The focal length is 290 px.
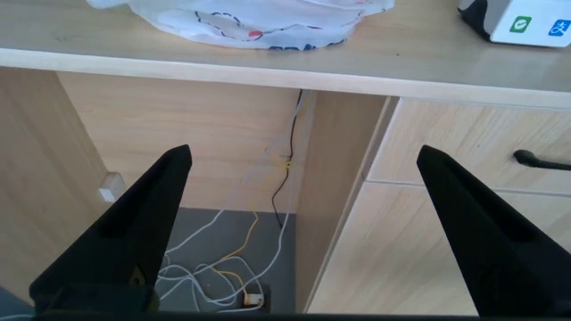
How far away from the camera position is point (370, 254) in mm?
537

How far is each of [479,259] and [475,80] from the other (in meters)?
0.265

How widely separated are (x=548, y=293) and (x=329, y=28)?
289 mm

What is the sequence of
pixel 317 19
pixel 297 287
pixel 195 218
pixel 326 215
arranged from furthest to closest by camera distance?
pixel 195 218 → pixel 297 287 → pixel 326 215 → pixel 317 19

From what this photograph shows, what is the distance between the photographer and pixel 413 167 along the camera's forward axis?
38.0 cm

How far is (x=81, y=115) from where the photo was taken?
910 millimetres

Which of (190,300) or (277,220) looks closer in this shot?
(190,300)

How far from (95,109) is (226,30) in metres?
0.801

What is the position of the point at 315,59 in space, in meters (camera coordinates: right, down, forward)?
(0.032, -0.111, 0.288)

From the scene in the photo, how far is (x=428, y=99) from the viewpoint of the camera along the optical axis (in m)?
0.292

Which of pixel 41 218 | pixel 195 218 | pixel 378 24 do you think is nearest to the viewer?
pixel 378 24

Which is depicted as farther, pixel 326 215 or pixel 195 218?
pixel 195 218

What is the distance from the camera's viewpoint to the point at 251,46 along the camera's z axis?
287 millimetres

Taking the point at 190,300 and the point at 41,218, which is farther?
the point at 190,300

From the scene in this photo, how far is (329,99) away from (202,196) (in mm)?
744

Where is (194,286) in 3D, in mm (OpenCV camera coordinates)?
(-311, 406, 1050)

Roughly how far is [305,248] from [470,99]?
2.162 feet

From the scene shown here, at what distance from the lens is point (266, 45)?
287 millimetres

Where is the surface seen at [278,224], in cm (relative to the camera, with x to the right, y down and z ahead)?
(-1.7, 21.4, 120.1)

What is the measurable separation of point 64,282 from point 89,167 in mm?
1096

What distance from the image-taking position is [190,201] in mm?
1215

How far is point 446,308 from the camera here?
73.3cm

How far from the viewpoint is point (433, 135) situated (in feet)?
1.103
